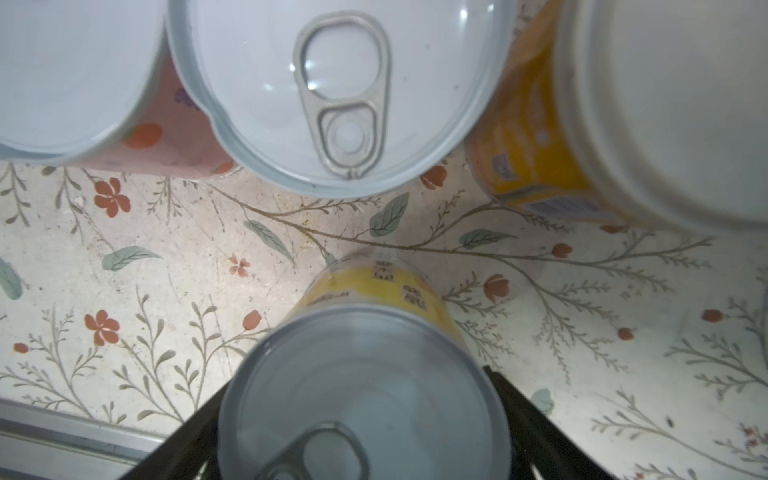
How far sideways must you move the gripper to be aligned with the white-lidded can at x=401, y=69?
0.008 m right

Ignoring left-right and up-down, how far ahead of the fingers along the gripper's axis is the white-lidded can at x=401, y=69?
0.008 m

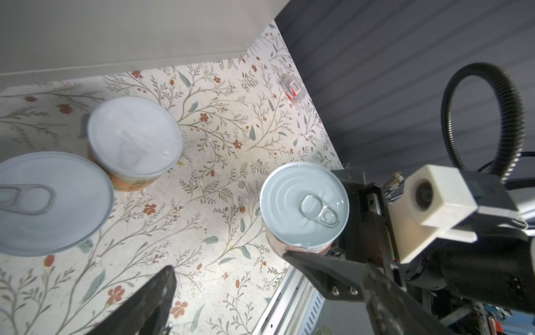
How far sideways must you move the gripper to be aligned with the silver pull-tab lid at x=326, y=217?
[1] 0.049 m left
[2] 0.049 m right
[2] 0.049 m right

Ignoring left-right and up-down, how far ahead of the fingers along the gripper's axis is the silver pull-tab lid at x=326, y=217?
[1] 0.058 m
[2] 0.029 m
[1] 0.058 m

